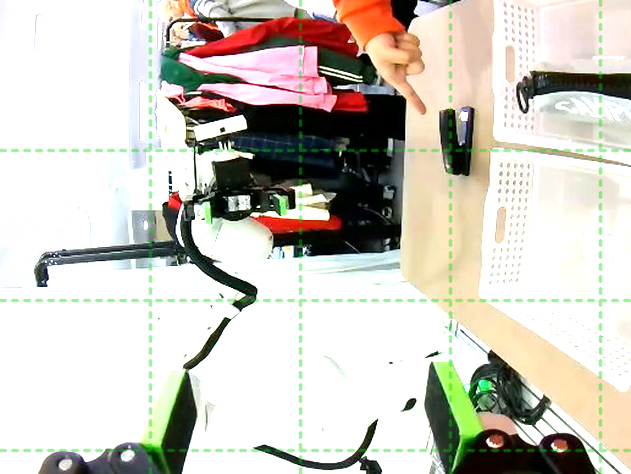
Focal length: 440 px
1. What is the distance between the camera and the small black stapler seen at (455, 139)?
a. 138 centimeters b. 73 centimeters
b
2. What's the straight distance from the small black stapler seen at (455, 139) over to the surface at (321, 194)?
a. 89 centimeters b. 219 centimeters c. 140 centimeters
c
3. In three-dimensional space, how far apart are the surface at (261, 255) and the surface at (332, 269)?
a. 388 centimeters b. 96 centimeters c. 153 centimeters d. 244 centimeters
c
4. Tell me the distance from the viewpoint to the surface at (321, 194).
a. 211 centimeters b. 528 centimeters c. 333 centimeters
a
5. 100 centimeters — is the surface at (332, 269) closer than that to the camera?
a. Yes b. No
b
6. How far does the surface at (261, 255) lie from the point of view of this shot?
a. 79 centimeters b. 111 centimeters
a
